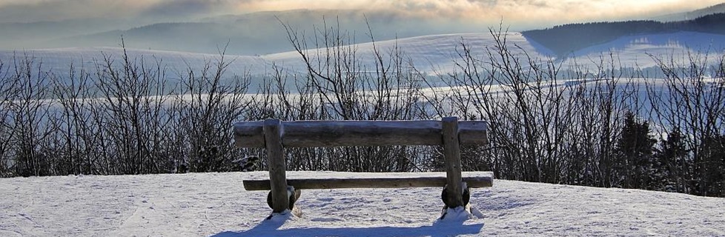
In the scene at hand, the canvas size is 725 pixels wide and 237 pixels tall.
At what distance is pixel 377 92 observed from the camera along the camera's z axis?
16469 millimetres

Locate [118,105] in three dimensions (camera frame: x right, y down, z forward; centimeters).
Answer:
(-617, -33, 1880)

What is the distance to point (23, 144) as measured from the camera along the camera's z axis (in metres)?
18.2

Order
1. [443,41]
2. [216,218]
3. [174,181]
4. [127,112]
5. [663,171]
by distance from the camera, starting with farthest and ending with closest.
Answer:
1. [443,41]
2. [663,171]
3. [127,112]
4. [174,181]
5. [216,218]

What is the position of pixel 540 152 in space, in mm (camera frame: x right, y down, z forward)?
(3677, 714, 15398)

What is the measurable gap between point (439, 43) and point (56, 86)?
34.3 meters

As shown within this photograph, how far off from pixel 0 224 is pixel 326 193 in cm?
341

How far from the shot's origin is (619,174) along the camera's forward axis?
1853 centimetres

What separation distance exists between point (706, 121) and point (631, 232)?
13.9 metres

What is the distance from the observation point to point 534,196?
7.80 m

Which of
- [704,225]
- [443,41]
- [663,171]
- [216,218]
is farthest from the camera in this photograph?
[443,41]

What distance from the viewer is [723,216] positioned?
6.41 meters

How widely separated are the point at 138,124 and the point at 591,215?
13573 millimetres

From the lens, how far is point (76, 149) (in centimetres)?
1866

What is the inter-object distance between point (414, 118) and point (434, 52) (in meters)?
24.8

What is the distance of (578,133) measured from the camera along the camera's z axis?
16281mm

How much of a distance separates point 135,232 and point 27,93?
1323cm

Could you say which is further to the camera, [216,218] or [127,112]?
[127,112]

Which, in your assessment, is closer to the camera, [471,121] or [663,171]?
[471,121]

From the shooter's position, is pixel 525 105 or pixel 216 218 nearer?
pixel 216 218

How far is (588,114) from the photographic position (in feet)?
54.9

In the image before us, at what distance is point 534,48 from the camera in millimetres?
39469

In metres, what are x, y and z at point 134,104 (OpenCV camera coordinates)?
(-5.51, -0.33, 17.98)
